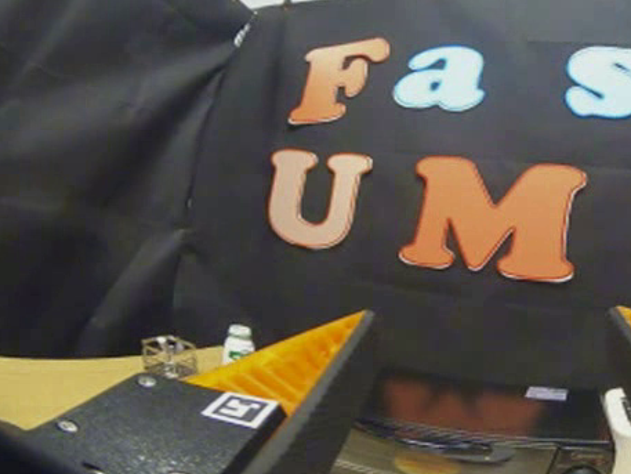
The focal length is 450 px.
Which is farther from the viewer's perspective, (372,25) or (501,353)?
(372,25)

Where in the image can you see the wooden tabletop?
[55, 383]

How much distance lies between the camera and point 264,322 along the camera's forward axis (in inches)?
47.72

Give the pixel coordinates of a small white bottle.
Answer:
[236,342]

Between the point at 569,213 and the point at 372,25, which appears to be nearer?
the point at 569,213

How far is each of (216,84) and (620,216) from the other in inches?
51.36

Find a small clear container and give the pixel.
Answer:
[169,355]

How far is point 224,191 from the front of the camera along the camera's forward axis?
4.405 ft

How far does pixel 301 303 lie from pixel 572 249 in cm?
65.9

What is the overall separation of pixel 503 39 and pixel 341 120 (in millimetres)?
487

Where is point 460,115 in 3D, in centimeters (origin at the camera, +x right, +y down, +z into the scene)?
(33.1, -32.6, 97.8)

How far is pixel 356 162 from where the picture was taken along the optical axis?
1.100 meters

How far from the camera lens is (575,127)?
0.830 m

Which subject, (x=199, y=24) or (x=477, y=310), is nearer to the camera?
(x=477, y=310)

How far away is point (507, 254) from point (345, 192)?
1.402ft

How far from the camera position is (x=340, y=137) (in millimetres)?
1144

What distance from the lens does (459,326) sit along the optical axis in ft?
2.979

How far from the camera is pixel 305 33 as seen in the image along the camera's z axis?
51.60 inches

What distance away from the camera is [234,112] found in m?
1.382

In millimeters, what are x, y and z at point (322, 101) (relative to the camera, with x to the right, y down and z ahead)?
(5, -418, 1201)
